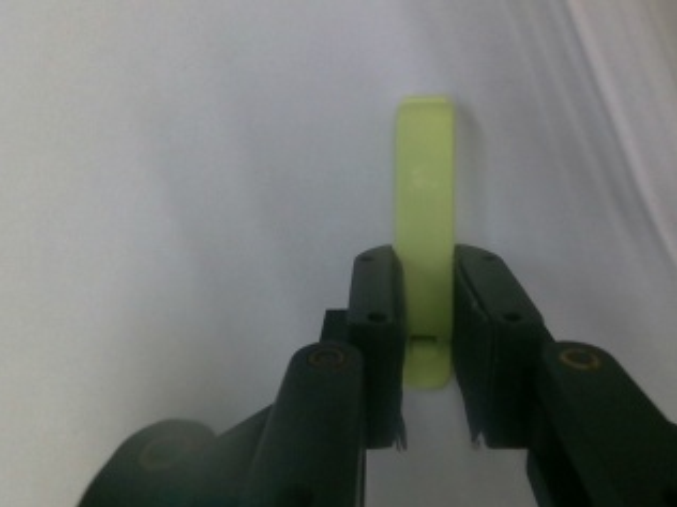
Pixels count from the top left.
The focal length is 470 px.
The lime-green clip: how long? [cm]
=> Somewhere around 5.6 centimetres.
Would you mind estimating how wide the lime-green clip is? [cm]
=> Maybe 1.1 centimetres.
